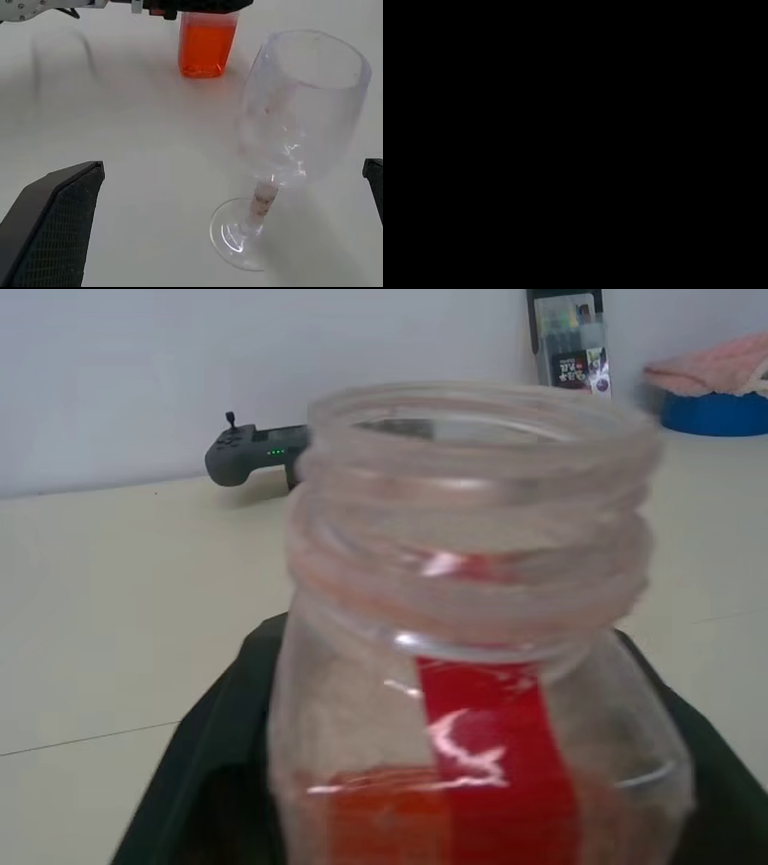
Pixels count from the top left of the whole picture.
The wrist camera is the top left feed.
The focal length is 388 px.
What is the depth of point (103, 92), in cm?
42.2
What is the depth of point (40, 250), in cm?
6.5
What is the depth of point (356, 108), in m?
0.208
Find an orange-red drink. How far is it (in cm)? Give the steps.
Pixel: (207, 49)
Opposite edges: (179, 43), (231, 46)
Apparent size = sqrt((231 - 179)^2 + (46 - 43)^2) = 52 px
Physical size ≈ 5.8 cm
Distance from the camera = focal length * physical size / apparent size = 388 * 5.8 / 52 = 43.3 cm
